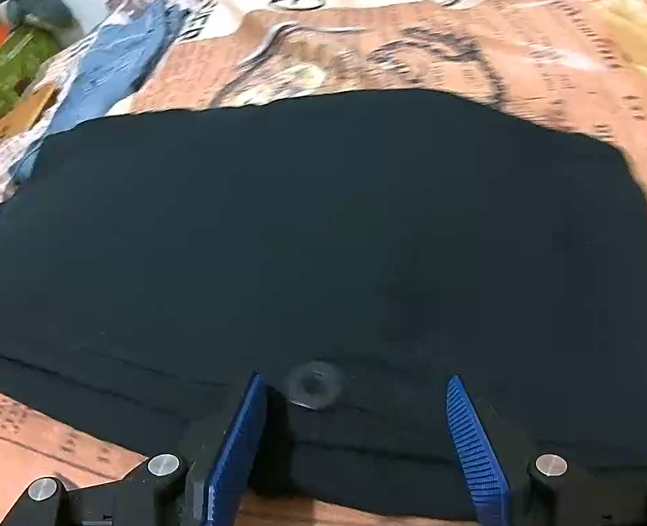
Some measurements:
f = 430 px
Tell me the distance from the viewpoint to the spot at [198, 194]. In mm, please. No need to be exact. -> 199 mm
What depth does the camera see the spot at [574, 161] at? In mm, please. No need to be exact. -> 191 mm
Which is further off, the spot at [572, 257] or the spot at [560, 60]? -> the spot at [560, 60]
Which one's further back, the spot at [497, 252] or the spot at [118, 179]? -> the spot at [118, 179]
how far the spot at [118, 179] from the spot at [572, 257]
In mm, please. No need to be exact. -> 242 mm
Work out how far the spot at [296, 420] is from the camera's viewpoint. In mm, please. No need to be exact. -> 116 mm
